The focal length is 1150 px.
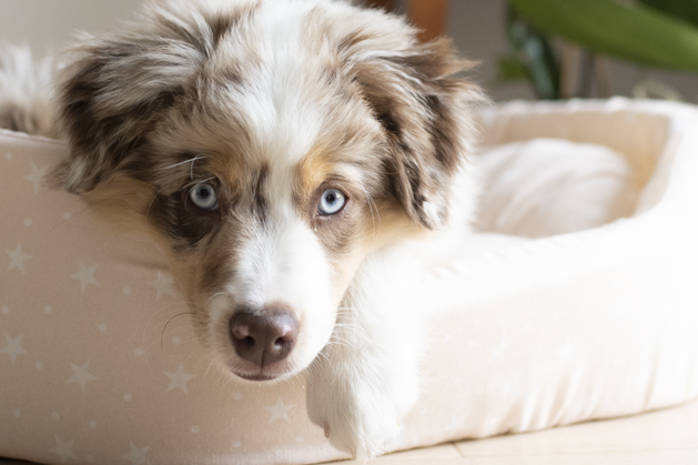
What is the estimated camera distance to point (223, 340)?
4.80 ft

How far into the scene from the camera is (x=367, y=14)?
5.98 ft

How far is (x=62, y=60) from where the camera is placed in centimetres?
193

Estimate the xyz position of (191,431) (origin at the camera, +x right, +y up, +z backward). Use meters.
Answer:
(-0.24, -0.30, -1.71)

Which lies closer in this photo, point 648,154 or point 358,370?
point 358,370

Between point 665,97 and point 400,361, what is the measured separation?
233 cm

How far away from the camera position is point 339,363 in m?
1.58

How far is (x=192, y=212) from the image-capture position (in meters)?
1.57

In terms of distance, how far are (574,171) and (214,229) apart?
3.76 ft

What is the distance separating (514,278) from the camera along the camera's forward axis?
186cm

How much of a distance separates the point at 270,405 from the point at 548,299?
1.63 ft

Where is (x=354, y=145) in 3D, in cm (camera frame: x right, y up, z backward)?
(1, 12, -161)

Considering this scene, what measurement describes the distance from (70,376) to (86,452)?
13 centimetres

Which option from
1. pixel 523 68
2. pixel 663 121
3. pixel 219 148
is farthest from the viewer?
pixel 523 68

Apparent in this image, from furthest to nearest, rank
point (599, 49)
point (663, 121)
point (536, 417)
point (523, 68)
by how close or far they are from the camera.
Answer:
point (523, 68) → point (599, 49) → point (663, 121) → point (536, 417)

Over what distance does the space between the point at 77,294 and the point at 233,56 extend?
42 cm

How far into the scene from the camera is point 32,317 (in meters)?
1.68

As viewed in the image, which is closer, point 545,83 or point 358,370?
point 358,370

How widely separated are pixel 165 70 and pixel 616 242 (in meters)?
0.85

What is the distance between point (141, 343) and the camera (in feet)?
5.44

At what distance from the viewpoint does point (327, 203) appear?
1.61 meters

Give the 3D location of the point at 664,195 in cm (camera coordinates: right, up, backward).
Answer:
(57, 7, -217)

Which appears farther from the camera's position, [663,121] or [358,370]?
[663,121]
